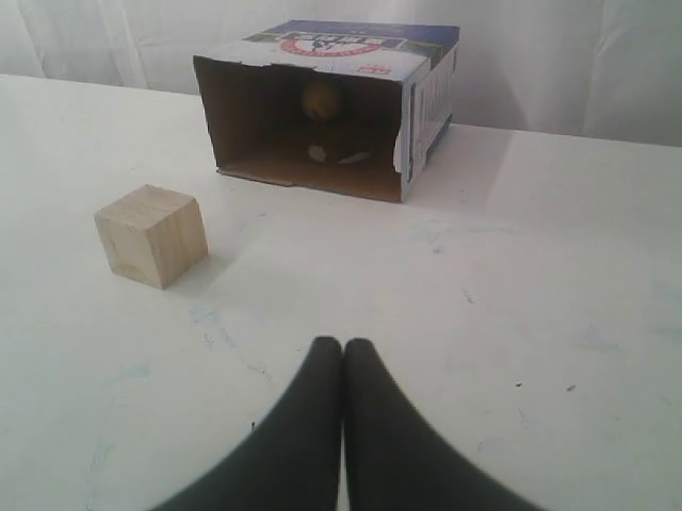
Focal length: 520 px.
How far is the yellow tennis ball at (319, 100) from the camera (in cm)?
74.7
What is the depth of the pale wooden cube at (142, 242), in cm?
45.3
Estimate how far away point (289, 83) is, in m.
0.736
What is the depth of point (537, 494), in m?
0.295
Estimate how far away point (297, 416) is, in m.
0.081
